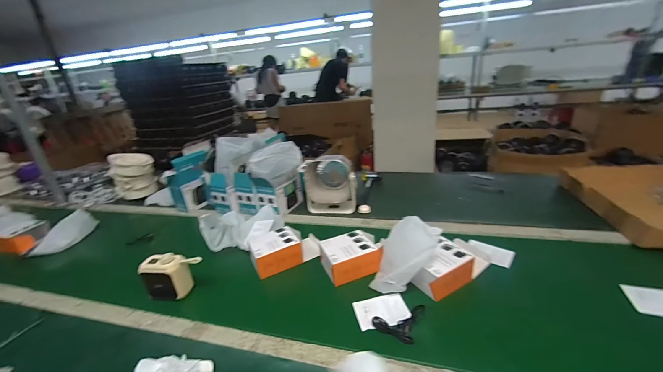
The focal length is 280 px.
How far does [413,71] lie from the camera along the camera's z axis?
7.409 ft

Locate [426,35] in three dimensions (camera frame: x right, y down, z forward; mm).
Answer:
(740, -1170, 2174)

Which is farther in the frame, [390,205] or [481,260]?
[390,205]

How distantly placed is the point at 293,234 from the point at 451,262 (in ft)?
1.241

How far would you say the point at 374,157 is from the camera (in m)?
2.841

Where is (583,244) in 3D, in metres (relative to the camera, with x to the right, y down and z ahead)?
(0.608, 0.143, 0.678)

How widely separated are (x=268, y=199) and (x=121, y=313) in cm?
46.5

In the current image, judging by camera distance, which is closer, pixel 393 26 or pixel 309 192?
pixel 309 192

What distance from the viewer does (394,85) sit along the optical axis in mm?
2371

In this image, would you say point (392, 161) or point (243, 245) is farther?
point (392, 161)

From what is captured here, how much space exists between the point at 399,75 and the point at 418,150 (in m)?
0.687

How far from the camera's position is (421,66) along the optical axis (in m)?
2.247

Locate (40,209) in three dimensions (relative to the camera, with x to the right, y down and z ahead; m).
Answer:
(-1.320, 0.108, 1.272)

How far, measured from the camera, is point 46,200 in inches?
55.16

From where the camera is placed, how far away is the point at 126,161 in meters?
1.143

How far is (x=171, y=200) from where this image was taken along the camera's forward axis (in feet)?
3.514

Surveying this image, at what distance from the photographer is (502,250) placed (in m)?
0.704

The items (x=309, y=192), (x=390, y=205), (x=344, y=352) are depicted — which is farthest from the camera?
(x=390, y=205)

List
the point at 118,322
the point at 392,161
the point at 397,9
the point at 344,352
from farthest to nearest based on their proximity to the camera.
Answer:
the point at 392,161 → the point at 397,9 → the point at 118,322 → the point at 344,352

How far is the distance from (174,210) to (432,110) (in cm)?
213.5

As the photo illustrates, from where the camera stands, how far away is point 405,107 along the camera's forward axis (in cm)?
240.4

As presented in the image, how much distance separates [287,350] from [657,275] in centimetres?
79.1

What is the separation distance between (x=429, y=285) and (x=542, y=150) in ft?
6.010
